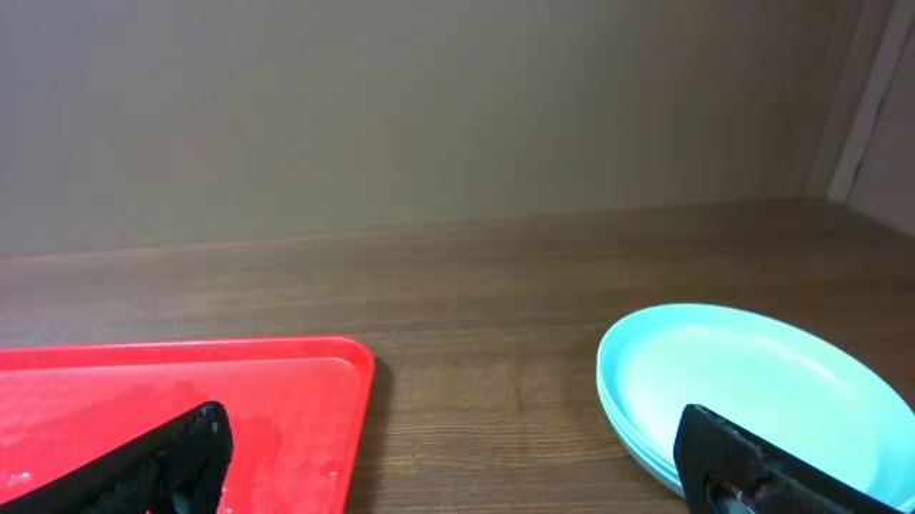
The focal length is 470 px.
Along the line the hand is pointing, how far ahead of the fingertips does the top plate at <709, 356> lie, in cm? About 22.1 cm.
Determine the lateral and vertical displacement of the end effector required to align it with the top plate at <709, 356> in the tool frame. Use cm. Right by 19.7 cm, down by 14.8 cm.
